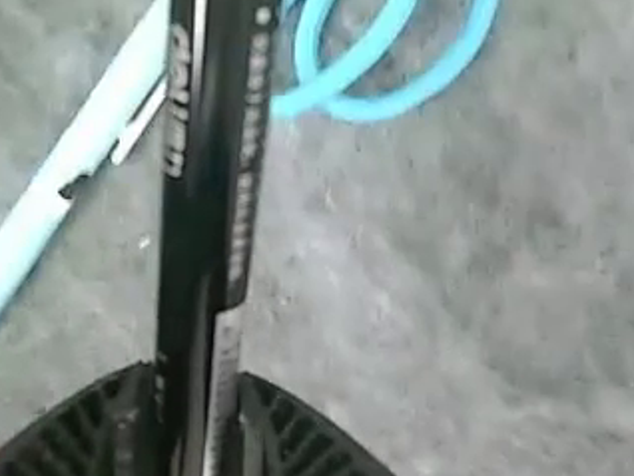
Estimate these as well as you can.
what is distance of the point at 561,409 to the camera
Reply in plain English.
The distance between the lens and the point at 561,409 is 0.259 m.

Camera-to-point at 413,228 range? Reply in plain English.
The range from the camera to the point at 413,228 is 0.237 m.

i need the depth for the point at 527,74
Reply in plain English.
In camera coordinates, the point at 527,74 has a depth of 0.228 m.

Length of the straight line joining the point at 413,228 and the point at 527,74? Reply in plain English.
A string stretched from the point at 413,228 to the point at 527,74 would measure 0.046 m.

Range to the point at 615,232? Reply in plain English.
From the lens, the point at 615,232 is about 0.244 m away.

